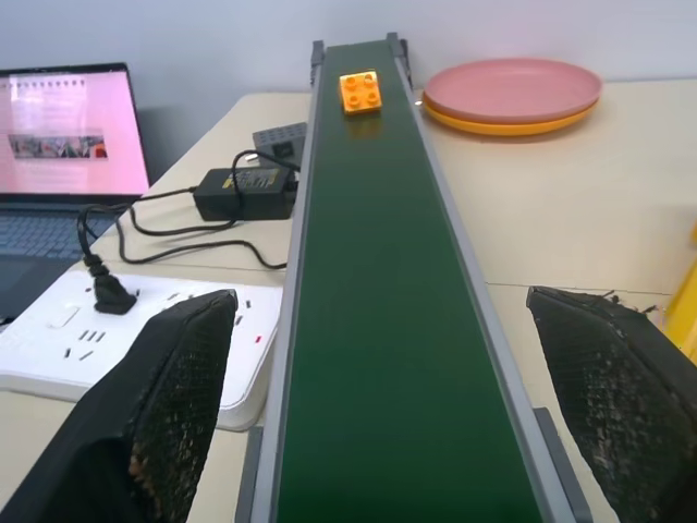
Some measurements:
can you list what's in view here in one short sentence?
there's a green conveyor belt with an orange toy brick on it, a laptop, a white power strip, a black power adapter with cables, pink and orange plates, something yellow at the right edge, and two black gripper fingers.
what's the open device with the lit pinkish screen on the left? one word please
laptop
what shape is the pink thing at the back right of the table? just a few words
round and flat
Which object lies further away from the lens, the power strip at <66, 337> or the block at <359, 89>? Tell me briefly.
The block is further.
Please tell me the depth of point <218, 299> as seen from the camera. Tell me briefly.
Close to 9.2 cm.
